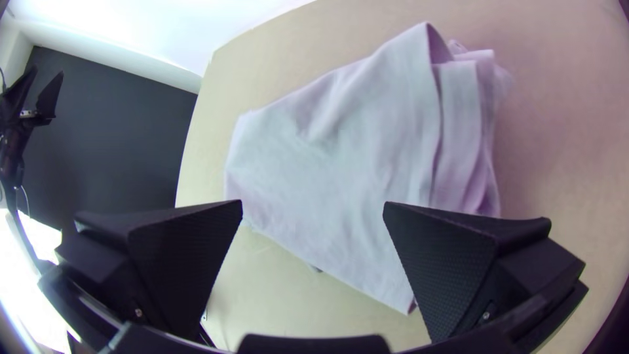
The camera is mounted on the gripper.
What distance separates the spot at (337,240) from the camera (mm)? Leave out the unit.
207
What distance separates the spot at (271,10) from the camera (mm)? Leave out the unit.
378
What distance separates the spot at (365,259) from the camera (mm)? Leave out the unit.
182
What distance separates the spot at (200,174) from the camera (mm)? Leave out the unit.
477
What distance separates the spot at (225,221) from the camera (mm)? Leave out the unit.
87
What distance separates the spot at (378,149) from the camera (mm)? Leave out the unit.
186
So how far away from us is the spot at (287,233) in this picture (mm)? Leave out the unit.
249
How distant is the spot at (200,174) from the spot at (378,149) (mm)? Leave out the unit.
434
